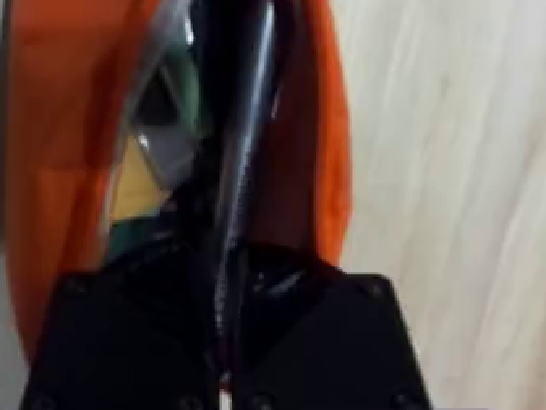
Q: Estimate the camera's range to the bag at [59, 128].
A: 16.5 cm
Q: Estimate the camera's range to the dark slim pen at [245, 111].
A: 19.2 cm
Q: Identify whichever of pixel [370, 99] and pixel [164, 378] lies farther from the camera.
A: Pixel [370, 99]
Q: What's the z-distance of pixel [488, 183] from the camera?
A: 36.6 cm
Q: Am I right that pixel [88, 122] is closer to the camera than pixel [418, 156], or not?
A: Yep
